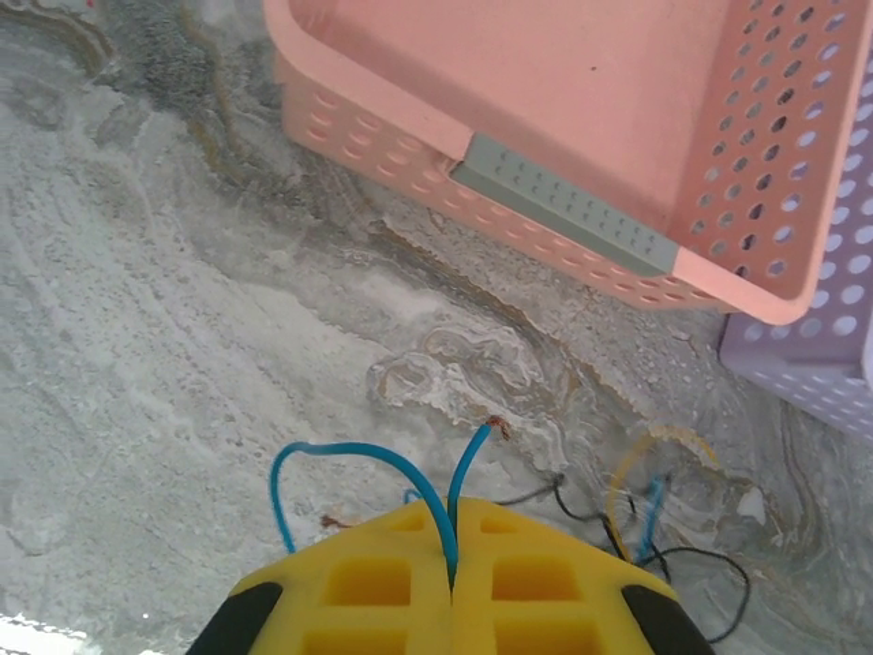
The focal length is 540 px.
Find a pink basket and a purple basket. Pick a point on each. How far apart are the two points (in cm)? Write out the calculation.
Pink basket: pixel (647, 146), depth ≈ 27.5 cm
Purple basket: pixel (813, 362), depth ≈ 23.1 cm
Gap across the image ≈ 12.2 cm
Depth gap = 27.5 - 23.1 = 4.4 cm
Total distance = sqrt(gap across the image^2 + depth gap^2) = sqrt(12.2^2 + 4.4^2) = 13.0 cm
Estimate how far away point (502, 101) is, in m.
0.249
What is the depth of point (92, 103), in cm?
19.4
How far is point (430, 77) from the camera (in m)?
0.237
